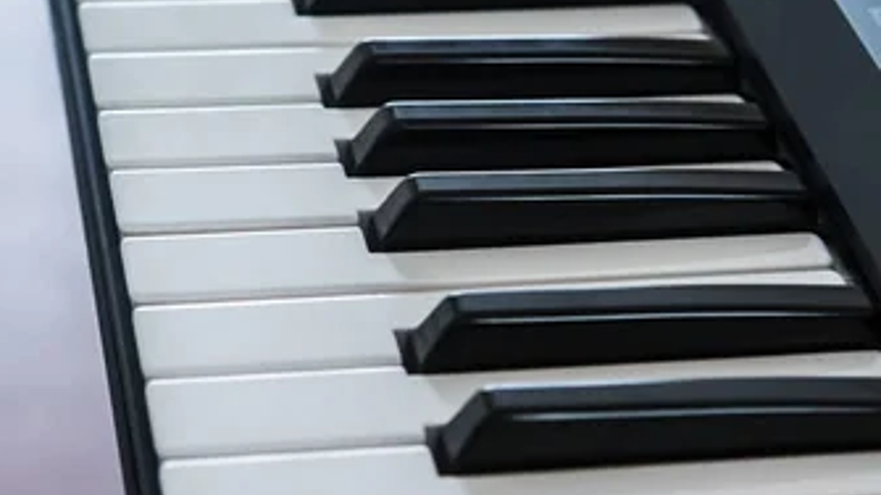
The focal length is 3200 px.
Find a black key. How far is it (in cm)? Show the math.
Position in the image: (635, 327)
Edge pixels: (403, 338), (871, 317)
Apparent size = sqrt((871 - 403)**2 + (338 - 317)**2) = 468 px
Physical size ~ 8.8 cm
Distance = focal length * physical size / apparent size = 3200 * 8.8 / 468 = 60.2 cm
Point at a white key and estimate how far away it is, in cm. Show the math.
Position in the image: (427, 272)
Edge pixels: (127, 267), (827, 256)
Apparent size = sqrt((827 - 127)**2 + (267 - 256)**2) = 700 px
Physical size ~ 13.5 cm
Distance = focal length * physical size / apparent size = 3200 * 13.5 / 700 = 61.7 cm
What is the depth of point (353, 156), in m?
0.641
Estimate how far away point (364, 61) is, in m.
0.656
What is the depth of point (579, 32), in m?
0.680
